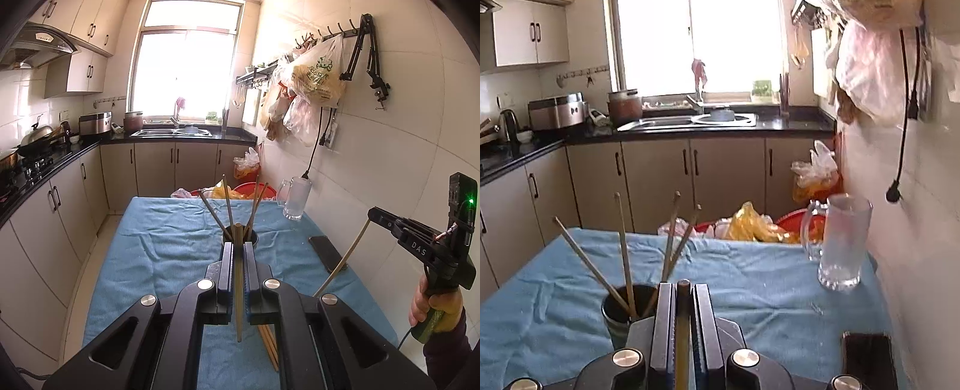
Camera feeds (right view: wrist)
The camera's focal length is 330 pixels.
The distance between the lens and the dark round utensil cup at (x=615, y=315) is 376 mm.
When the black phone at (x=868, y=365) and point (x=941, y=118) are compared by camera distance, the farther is point (x=941, y=118).
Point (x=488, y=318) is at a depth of 440 mm.
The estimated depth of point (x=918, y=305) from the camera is 557 mm.
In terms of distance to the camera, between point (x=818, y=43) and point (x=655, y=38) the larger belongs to point (x=655, y=38).
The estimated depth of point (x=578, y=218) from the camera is 1864 mm.
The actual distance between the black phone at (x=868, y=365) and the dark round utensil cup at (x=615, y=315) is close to 344 mm.
